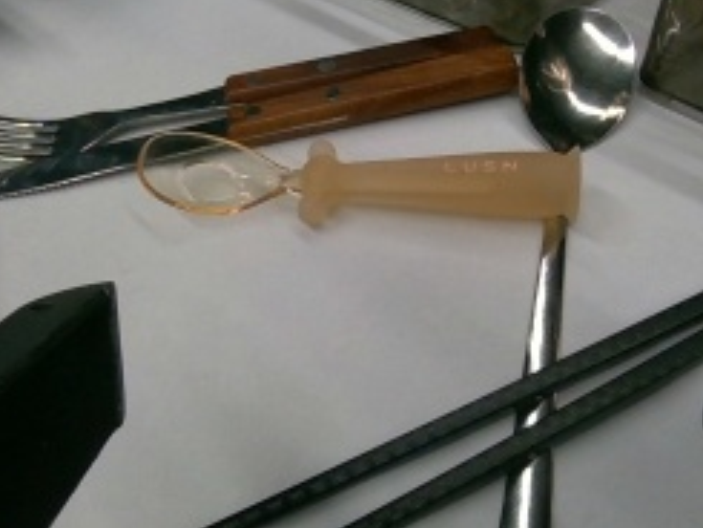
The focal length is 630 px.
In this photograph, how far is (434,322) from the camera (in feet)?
0.520

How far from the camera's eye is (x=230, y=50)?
24.8 centimetres

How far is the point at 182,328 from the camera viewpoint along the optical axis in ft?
0.546

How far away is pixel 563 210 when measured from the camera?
0.551ft

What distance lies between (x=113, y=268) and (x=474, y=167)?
0.108 metres

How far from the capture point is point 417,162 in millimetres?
176

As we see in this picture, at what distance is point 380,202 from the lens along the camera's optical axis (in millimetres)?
180

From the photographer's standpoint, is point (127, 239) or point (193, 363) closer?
point (193, 363)

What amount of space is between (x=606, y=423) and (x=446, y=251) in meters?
0.060

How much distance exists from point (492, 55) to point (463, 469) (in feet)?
0.452

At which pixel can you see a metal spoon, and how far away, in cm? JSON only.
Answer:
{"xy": [578, 64], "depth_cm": 19.3}

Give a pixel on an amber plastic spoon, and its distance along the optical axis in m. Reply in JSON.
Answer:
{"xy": [431, 179], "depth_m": 0.172}

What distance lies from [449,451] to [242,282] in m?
0.073

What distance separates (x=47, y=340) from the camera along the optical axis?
72 millimetres

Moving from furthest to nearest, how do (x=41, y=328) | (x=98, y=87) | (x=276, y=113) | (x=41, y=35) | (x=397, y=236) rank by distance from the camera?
(x=41, y=35)
(x=98, y=87)
(x=276, y=113)
(x=397, y=236)
(x=41, y=328)

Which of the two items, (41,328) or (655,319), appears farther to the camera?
(655,319)

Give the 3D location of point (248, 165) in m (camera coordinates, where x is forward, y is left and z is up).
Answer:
(0.201, 0.033, 0.032)

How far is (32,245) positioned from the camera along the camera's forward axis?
0.634 ft

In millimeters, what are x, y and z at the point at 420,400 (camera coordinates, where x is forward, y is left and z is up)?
(146, -16, -32)
